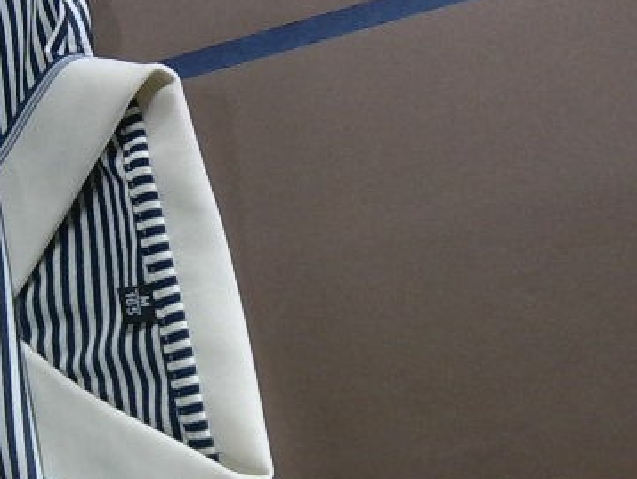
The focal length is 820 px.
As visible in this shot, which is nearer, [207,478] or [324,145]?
[207,478]

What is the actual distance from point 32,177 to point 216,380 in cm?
10.8

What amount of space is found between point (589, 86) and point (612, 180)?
0.033 m

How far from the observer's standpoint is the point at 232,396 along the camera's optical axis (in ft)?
0.947

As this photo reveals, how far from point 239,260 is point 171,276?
2.6 centimetres

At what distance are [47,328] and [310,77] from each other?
0.457ft

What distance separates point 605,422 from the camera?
0.277m

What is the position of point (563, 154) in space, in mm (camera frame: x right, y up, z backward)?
(82, 29, -290)

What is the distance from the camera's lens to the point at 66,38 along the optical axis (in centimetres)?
31.5

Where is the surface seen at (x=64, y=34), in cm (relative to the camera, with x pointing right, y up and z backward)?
(-9.8, 7.9, -31.5)

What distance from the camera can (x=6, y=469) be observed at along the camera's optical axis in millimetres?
290

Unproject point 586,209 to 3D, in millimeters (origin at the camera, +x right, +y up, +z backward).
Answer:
(89, 10, -286)

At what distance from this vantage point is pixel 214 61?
1.028ft

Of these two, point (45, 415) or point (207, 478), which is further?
point (45, 415)

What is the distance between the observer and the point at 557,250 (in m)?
0.286

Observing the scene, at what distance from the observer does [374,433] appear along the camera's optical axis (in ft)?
0.945

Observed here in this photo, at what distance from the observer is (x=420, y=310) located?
29.1cm

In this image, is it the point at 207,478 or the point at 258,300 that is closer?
the point at 207,478

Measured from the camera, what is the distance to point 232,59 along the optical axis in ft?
1.024

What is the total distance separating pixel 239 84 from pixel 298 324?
0.093m

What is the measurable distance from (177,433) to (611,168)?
17.6 cm
